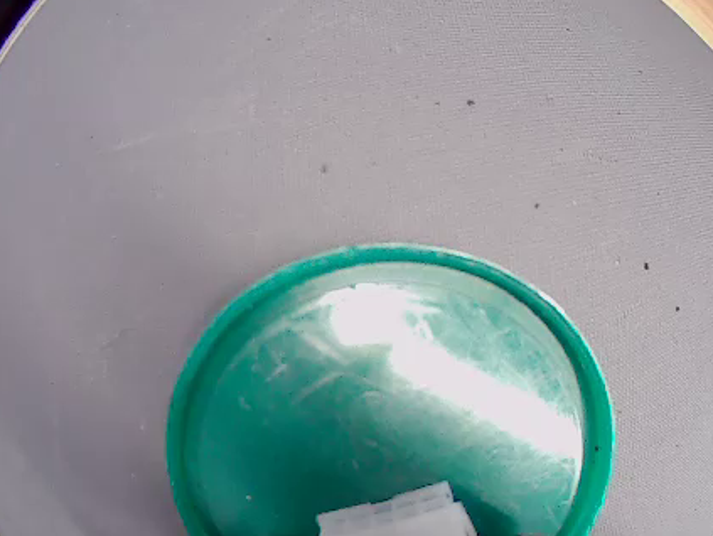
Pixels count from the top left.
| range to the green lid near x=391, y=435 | 3.1 inches |
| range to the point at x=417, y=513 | 2.8 inches |
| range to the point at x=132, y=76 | 3.5 inches |
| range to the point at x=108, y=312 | 3.3 inches |
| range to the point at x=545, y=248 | 3.2 inches |
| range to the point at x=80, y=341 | 3.3 inches |
